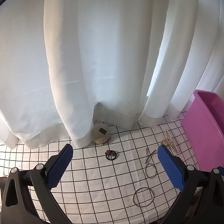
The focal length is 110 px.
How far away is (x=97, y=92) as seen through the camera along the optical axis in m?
0.353

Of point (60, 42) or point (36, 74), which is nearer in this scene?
point (60, 42)

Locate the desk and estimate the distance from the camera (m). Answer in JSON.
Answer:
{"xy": [98, 172], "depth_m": 0.300}

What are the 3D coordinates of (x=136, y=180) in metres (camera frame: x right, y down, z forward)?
(0.079, 0.221, 0.282)

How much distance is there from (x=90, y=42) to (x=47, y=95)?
190 millimetres

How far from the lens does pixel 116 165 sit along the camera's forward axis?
1.043ft

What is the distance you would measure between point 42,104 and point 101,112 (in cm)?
22.3

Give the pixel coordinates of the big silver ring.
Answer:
[143, 196]

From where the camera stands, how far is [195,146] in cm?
33.2

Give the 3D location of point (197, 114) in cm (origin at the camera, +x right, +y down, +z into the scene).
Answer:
(33.6, 0.7, 31.8)

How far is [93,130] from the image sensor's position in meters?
0.358

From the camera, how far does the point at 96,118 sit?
1.408 ft

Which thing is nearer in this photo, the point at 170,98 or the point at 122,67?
the point at 122,67

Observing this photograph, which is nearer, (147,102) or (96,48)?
(96,48)

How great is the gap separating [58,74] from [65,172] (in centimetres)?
30.3

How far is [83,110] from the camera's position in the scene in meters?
0.264

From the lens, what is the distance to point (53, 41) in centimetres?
12.4

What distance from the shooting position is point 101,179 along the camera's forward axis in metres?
0.284

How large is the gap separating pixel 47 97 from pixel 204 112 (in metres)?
0.524
